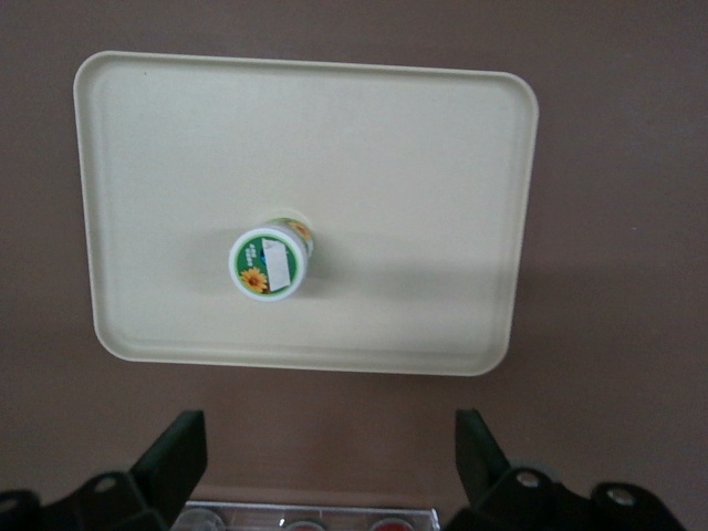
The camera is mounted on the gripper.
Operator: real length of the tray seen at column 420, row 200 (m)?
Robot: around 0.390 m
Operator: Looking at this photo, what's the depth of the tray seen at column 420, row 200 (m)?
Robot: The camera is 0.375 m from the tray seen at column 420, row 200.
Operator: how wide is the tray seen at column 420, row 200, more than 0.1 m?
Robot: Yes
